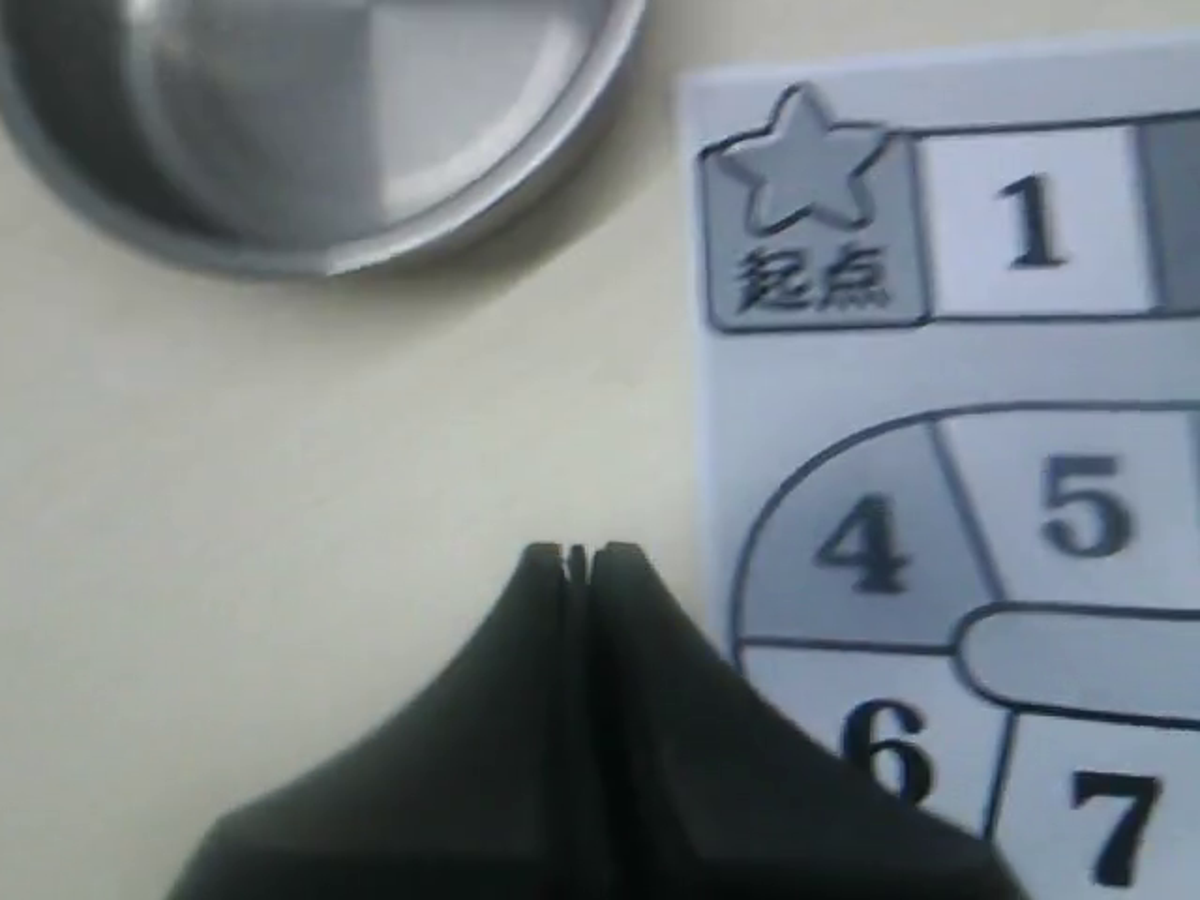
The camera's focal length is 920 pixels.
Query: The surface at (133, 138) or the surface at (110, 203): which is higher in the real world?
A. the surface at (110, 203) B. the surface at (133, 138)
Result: A. the surface at (110, 203)
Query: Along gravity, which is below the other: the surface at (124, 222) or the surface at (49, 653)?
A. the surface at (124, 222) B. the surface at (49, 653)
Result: B. the surface at (49, 653)
